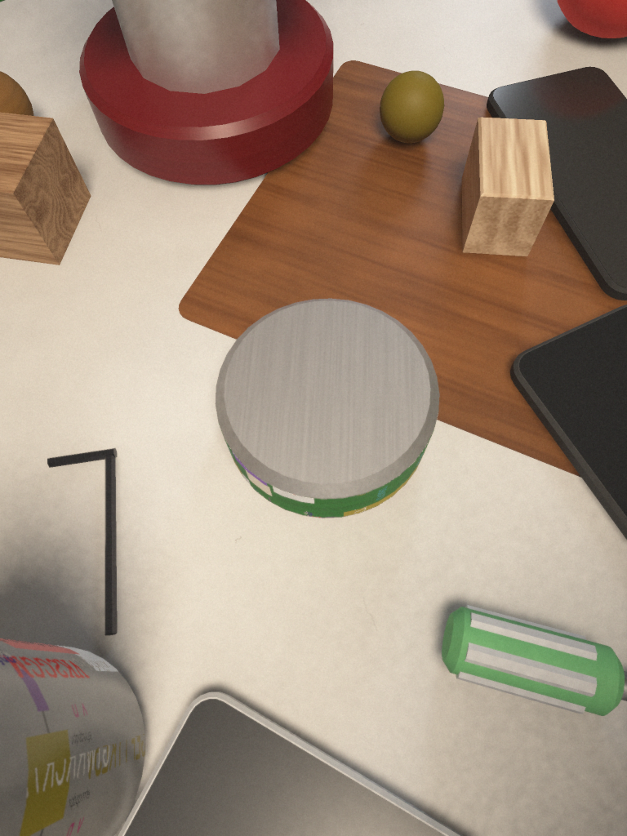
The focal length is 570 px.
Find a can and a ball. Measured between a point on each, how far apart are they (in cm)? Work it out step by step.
Can: pixel (327, 406), depth ~ 20.9 cm
Ball: pixel (411, 106), depth ~ 28.6 cm
Offset in the image plane ~ 15.9 cm
Depth offset = 28.6 - 20.9 = 7.7 cm
Straight-line distance = sqrt(offset in the image plane**2 + depth offset**2) = sqrt(15.9**2 + 7.7**2) = 17.7 cm
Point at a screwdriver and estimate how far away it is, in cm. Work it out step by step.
Position in the image: (533, 661)
Edge pixels: (526, 698), (546, 626)
Apparent size = sqrt((546 - 526)**2 + (698 - 626)**2) = 75 px
Actual size ~ 2.4 cm
Distance from the camera = focal length * actual size / apparent size = 570 * 2.4 / 75 = 18.2 cm
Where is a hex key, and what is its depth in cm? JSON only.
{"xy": [108, 526], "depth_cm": 22.4}
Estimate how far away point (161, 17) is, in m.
0.251
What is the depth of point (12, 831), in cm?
11.0
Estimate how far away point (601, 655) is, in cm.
18.5
